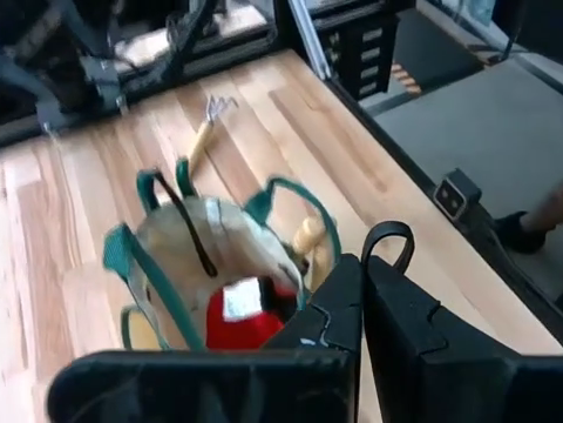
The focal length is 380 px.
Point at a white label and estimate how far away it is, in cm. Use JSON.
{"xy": [243, 297], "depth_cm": 31.2}
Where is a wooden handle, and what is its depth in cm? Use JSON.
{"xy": [203, 136], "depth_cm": 58.5}
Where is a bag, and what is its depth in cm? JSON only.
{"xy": [203, 244], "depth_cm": 36.9}
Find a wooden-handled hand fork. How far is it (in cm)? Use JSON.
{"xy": [219, 105], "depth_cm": 64.4}
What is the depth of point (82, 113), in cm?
61.5
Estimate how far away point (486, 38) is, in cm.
239.7
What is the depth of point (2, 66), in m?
0.33
